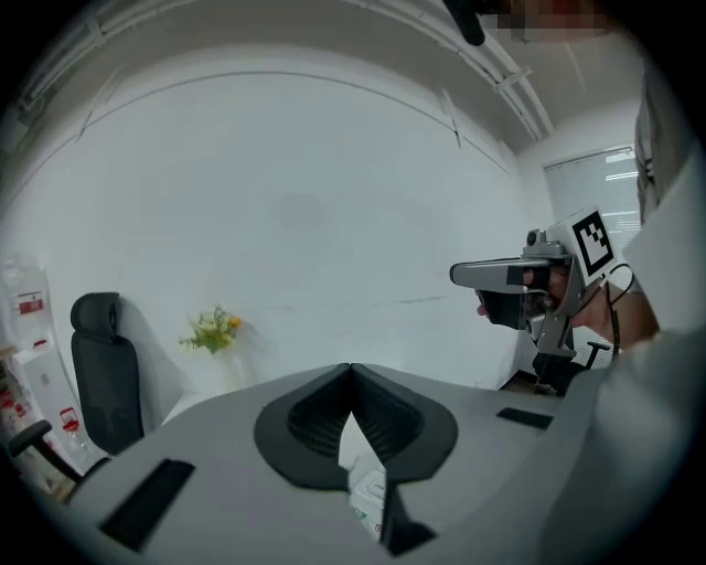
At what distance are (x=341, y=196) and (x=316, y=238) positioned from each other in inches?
7.01

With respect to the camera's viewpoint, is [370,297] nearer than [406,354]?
Yes

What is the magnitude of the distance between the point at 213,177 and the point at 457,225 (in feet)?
3.455

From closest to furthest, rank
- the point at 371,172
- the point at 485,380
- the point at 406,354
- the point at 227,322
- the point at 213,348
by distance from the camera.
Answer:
the point at 213,348
the point at 227,322
the point at 371,172
the point at 406,354
the point at 485,380

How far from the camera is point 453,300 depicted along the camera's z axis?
2.490ft

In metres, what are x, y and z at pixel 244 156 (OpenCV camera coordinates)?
(-0.365, -0.427, 0.423)

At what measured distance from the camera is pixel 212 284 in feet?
1.416

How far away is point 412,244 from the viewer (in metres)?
0.655

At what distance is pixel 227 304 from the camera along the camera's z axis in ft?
1.481

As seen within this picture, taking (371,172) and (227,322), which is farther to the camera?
(371,172)

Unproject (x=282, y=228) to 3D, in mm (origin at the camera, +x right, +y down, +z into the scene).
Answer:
(-221, -170, 495)

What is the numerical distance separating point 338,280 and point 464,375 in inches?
39.90

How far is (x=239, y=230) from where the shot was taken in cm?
44.9

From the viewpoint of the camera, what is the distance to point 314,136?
1.612 ft

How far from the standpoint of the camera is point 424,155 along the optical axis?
2.148 feet

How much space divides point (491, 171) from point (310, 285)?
1460 millimetres

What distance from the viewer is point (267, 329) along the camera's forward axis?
0.498 m

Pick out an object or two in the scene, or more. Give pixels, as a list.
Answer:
- pack (365, 486)
